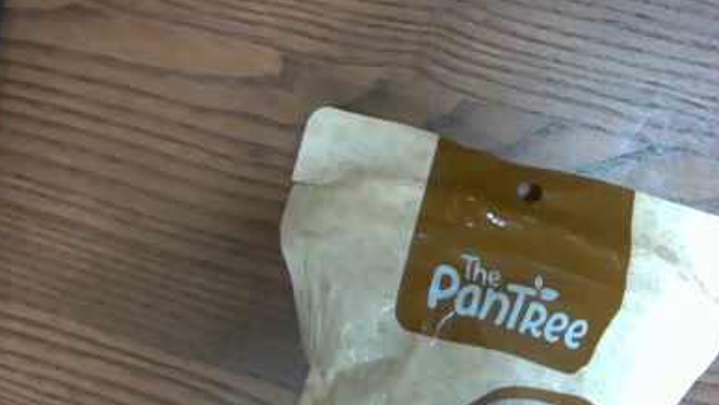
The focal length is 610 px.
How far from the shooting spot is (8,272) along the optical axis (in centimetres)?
24.4

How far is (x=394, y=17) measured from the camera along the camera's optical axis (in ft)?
0.700

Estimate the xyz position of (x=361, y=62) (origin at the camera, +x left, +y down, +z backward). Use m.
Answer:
(-0.001, -0.049, -0.216)

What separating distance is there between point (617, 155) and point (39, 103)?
21.5 centimetres

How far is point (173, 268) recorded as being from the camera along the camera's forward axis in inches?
9.18

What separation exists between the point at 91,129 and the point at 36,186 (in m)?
0.034

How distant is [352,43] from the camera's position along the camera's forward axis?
216 mm

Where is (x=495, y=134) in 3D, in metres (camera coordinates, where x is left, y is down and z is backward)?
(-0.047, -0.023, -0.210)

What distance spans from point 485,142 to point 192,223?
0.371ft

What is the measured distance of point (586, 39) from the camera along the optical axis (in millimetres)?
204

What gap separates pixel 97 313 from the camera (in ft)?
0.786

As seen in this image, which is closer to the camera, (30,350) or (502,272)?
(502,272)

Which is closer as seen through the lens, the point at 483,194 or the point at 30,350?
the point at 483,194

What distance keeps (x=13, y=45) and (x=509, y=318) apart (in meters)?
0.210

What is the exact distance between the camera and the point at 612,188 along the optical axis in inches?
7.87

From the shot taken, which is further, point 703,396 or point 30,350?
point 30,350

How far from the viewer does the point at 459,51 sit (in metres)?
0.210

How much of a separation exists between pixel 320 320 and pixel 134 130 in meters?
0.106

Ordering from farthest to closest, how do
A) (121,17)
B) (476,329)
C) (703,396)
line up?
(121,17) > (703,396) > (476,329)

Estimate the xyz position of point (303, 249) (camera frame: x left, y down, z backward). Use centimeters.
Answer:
(1.8, 1.5, -19.2)

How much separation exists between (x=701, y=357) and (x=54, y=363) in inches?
9.63

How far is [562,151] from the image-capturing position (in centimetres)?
20.7

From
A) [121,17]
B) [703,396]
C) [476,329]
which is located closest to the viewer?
[476,329]
